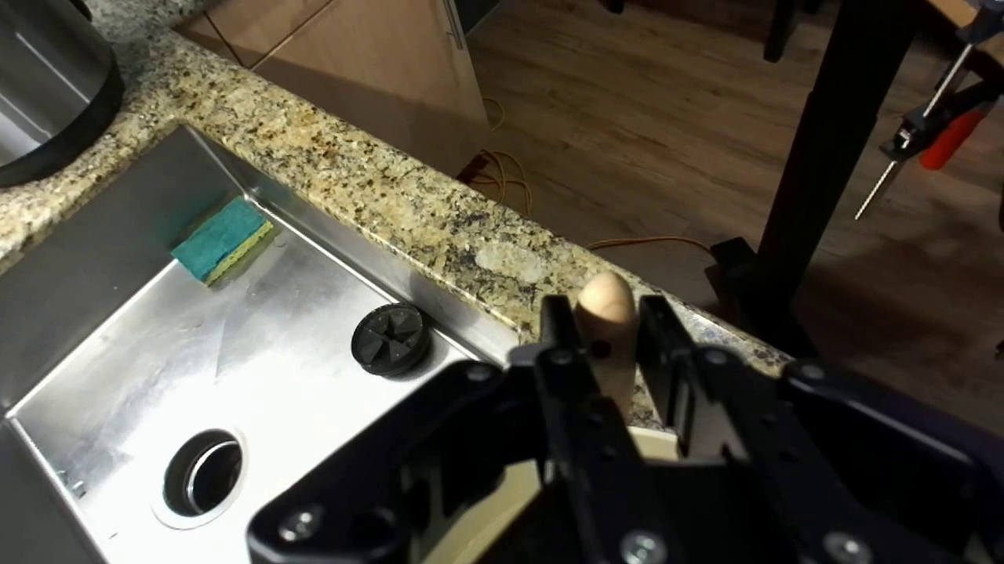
The distance from the camera to the steel sink comes out to 68 cm.
In real life, the sponge is about 11 cm long.
The z-distance from the camera to the sponge is 74 cm.
